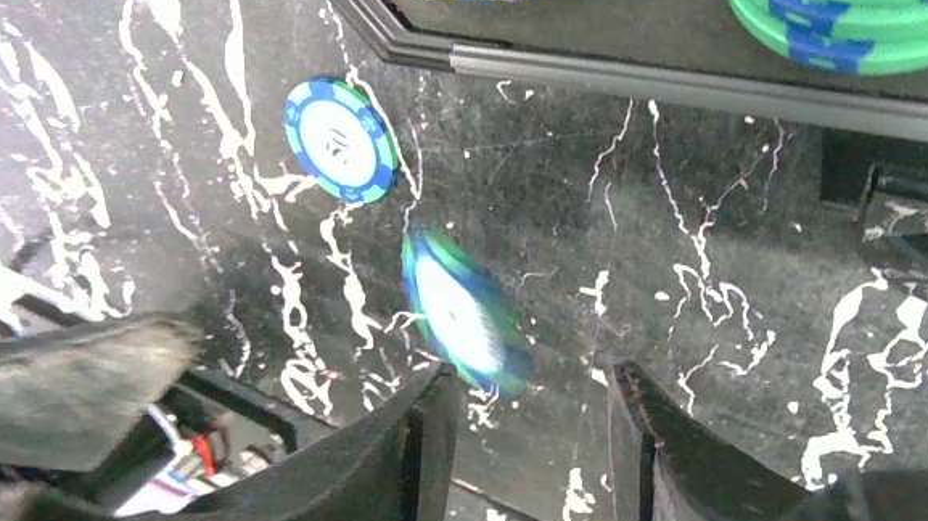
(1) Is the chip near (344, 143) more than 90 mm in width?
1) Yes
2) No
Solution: 2)
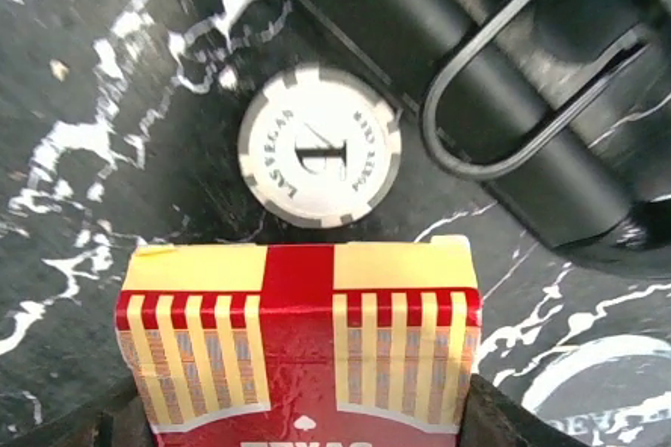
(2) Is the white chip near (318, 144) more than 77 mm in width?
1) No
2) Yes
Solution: 1)
